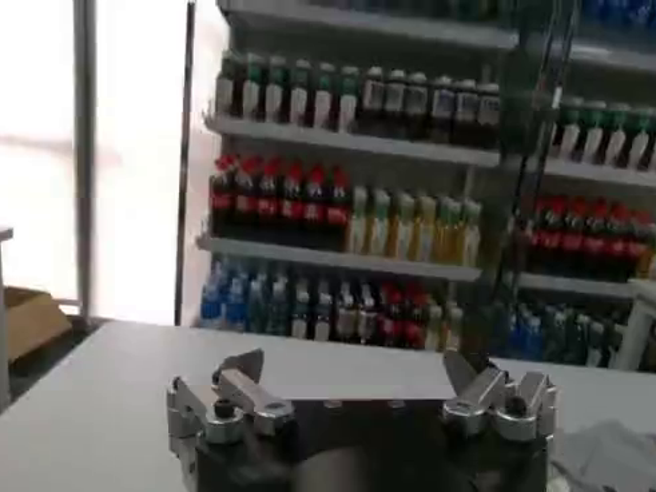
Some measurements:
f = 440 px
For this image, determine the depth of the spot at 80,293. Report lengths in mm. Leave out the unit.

2061

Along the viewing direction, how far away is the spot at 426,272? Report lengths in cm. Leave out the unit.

138.8

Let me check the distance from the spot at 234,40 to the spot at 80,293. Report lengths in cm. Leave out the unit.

134.7

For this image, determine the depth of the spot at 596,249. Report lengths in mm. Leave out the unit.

1410

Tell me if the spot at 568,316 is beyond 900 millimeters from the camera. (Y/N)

Y

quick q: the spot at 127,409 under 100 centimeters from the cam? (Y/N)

Y

